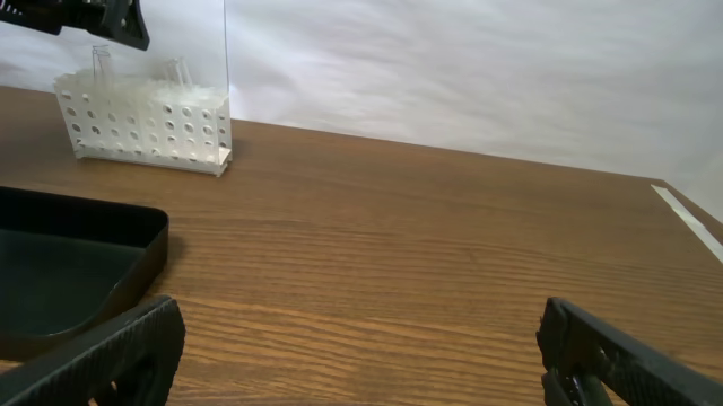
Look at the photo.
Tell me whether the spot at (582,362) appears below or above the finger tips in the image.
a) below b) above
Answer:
a) below
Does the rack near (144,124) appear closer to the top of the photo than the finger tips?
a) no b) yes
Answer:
b) yes
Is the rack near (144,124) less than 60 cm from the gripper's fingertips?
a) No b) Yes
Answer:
b) Yes
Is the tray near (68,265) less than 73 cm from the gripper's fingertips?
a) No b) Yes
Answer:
b) Yes
